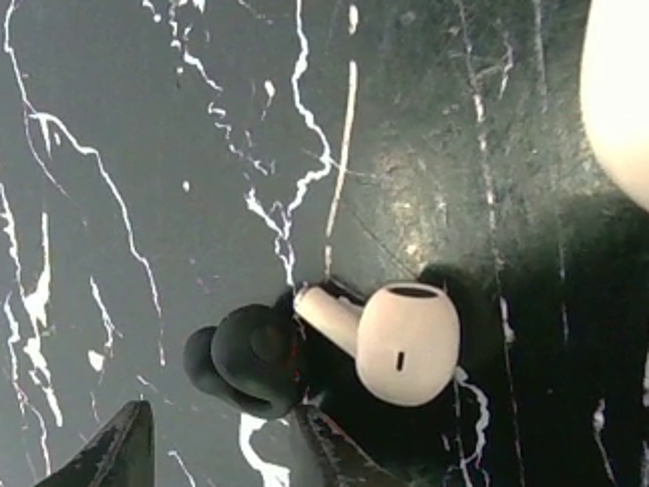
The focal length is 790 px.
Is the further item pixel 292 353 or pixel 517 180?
pixel 292 353

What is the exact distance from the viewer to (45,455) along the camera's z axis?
227mm

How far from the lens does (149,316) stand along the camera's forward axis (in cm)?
17.4

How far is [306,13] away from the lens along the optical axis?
12.8 cm

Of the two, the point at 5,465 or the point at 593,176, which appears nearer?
the point at 593,176

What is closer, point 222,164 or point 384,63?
point 384,63

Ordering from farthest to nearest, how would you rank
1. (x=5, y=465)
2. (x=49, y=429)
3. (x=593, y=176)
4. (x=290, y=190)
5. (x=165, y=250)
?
(x=5, y=465) > (x=49, y=429) > (x=165, y=250) > (x=290, y=190) > (x=593, y=176)

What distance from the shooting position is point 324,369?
0.471ft

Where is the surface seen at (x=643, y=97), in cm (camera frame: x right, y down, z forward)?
(3.0, -1.3, 7.9)

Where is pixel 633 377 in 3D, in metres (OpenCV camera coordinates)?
(0.041, 0.018, 0.108)

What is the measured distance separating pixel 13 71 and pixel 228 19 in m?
0.074

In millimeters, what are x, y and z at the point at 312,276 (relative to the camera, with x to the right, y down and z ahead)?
(-2, 6, 140)

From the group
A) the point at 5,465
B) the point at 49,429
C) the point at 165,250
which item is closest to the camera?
the point at 165,250

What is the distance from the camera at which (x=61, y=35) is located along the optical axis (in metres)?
0.168

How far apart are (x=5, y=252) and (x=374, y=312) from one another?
13.0 centimetres

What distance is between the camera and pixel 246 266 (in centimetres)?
15.0

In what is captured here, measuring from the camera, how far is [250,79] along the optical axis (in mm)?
138

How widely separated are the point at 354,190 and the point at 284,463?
0.061m

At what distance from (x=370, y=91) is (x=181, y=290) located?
2.53 inches

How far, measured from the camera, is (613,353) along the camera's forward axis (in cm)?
10.9

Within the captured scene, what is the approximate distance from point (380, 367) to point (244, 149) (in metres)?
0.048

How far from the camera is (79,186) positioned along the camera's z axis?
179 mm

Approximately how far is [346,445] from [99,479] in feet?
0.123
